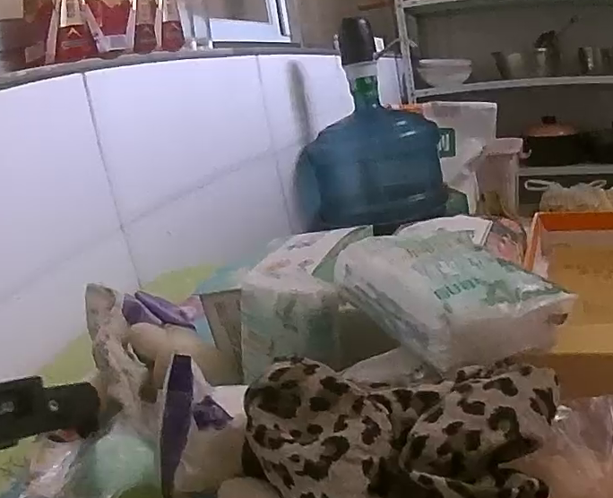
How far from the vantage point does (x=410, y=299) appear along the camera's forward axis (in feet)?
0.57

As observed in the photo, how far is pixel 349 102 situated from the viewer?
142.8 cm

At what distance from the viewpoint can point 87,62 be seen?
58.5 centimetres

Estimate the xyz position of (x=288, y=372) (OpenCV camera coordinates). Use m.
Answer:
(-0.005, 0.034, 0.151)

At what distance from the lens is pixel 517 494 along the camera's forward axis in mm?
109

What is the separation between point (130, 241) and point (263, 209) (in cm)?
34.6

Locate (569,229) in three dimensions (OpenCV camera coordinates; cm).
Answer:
(19.8, -2.2, 39.0)

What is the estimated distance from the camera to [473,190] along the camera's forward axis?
56.02 inches

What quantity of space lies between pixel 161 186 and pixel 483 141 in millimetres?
961

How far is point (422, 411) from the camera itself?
138mm

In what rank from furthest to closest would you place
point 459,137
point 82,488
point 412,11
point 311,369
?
point 412,11 → point 459,137 → point 82,488 → point 311,369

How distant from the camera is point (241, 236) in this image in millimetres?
883

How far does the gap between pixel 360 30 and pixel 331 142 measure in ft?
0.79

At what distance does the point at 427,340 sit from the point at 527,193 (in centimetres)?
145.0

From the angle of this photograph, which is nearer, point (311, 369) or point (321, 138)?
point (311, 369)

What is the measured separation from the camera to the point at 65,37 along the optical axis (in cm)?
54.5

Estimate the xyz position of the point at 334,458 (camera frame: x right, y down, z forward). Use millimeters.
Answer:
(6, 52, 130)

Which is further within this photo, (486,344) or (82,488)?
(82,488)

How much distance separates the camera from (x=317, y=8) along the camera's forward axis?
5.515 ft

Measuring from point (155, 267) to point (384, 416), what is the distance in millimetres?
583

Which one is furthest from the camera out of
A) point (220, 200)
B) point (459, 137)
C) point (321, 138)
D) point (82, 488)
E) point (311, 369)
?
point (459, 137)

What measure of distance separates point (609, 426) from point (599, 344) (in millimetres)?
137

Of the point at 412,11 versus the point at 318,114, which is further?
the point at 412,11
